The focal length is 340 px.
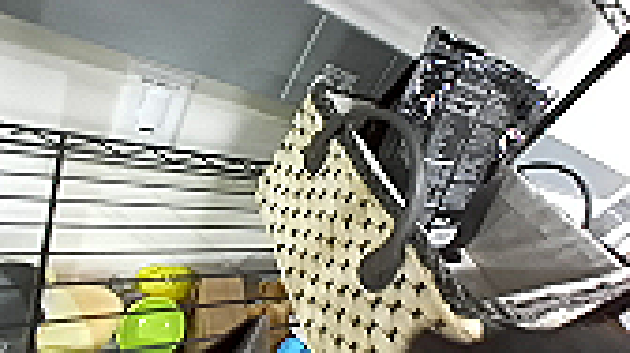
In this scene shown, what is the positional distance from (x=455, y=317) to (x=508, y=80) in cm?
32.2

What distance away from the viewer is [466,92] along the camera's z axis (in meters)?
0.395

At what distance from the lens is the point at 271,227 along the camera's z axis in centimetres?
40.4

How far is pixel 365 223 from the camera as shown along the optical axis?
296 millimetres

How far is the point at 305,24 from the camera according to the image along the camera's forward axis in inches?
16.19

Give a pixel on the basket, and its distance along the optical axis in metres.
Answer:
(346, 234), 0.310 metres

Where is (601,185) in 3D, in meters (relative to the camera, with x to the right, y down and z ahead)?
(1.104, 0.001, 1.266)

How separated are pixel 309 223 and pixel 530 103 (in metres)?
0.351

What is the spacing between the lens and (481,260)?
567 mm

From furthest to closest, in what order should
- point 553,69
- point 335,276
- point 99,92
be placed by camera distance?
point 553,69
point 99,92
point 335,276

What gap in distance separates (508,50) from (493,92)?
0.281 m

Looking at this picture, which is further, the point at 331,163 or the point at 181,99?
the point at 181,99

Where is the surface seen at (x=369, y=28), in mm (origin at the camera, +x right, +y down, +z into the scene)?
(87, -233, 496)

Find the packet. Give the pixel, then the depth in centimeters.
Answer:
[470, 122], 42.3 centimeters

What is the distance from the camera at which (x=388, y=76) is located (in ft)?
1.672

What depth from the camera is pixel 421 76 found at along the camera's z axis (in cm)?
36.0

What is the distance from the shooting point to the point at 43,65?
38.0 centimetres

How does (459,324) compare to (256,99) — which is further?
(256,99)

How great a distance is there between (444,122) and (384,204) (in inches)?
7.13
